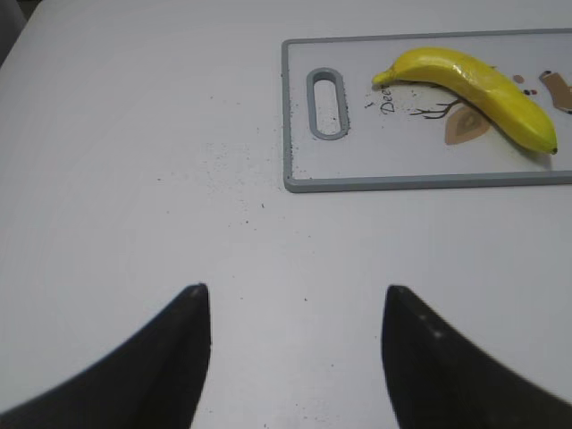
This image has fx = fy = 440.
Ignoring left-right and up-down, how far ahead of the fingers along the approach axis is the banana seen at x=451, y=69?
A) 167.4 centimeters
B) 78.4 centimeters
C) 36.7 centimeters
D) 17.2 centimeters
C) 36.7 centimeters
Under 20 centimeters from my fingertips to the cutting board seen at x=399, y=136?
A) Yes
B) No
B) No
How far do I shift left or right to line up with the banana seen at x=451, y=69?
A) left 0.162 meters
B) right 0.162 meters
B) right 0.162 meters
